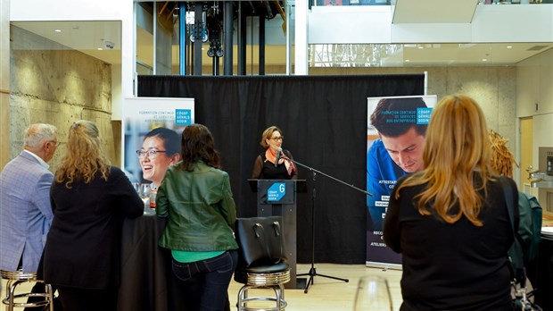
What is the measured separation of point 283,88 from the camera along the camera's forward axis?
748 centimetres

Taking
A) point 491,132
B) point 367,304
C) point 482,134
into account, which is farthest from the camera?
point 491,132

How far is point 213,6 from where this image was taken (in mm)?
8766

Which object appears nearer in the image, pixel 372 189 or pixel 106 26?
pixel 372 189

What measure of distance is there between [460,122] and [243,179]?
5604 mm

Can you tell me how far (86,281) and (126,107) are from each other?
4.42 metres

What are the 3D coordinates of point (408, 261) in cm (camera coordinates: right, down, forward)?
(44, 35, 204)

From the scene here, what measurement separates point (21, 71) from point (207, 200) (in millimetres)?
7748

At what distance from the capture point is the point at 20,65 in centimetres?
984

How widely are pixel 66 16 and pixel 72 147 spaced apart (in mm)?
5908

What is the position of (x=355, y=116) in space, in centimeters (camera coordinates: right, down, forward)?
(96, -47, 746)

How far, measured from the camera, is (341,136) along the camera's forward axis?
7484 millimetres

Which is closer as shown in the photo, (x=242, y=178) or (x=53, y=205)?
(x=53, y=205)

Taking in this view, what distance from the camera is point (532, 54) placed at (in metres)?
10.7

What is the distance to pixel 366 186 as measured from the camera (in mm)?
7426

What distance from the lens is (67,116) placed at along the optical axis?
39.8 feet

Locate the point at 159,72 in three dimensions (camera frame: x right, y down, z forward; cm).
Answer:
(-173, -122, 904)

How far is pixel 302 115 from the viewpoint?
24.6ft

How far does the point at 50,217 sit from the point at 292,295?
2994 millimetres

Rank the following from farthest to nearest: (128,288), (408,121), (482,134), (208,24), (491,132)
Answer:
(208,24) > (408,121) > (128,288) > (491,132) > (482,134)

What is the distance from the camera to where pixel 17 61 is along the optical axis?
972 centimetres

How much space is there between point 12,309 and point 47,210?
84cm

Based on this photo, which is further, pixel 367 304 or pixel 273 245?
pixel 273 245
